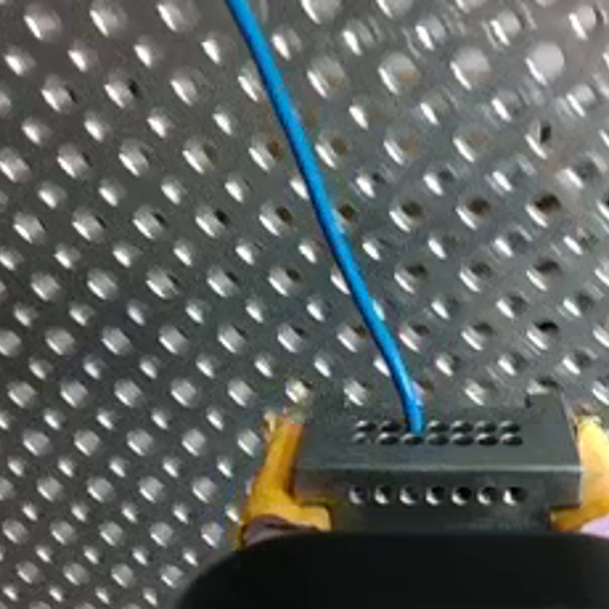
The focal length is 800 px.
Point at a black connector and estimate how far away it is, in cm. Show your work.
Position in the image: (435, 446)
Opposite edges: (295, 461), (578, 464)
Apparent size = sqrt((578 - 295)^2 + (464 - 461)^2) = 283 px
Real size ≈ 4.0 cm
Depth = focal length * real size / apparent size = 800 * 4.0 / 283 = 11.3 cm
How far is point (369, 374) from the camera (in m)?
0.260
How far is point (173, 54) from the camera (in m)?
0.225
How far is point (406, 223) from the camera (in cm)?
23.7
